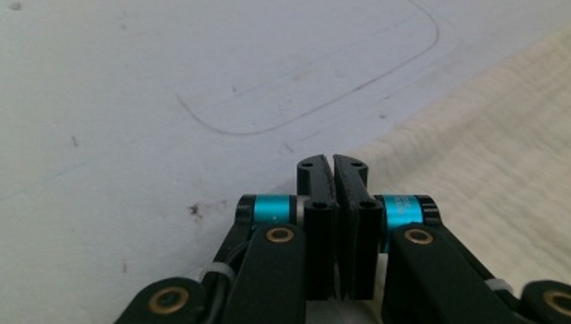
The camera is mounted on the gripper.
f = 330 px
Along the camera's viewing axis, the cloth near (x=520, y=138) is 135 mm out.
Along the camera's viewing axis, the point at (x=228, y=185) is 119 mm out.
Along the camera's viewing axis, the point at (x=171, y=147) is 127 mm out.
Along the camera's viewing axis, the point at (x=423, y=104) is 144 mm out.
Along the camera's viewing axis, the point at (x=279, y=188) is 116 mm out.
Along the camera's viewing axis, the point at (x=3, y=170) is 120 mm out.
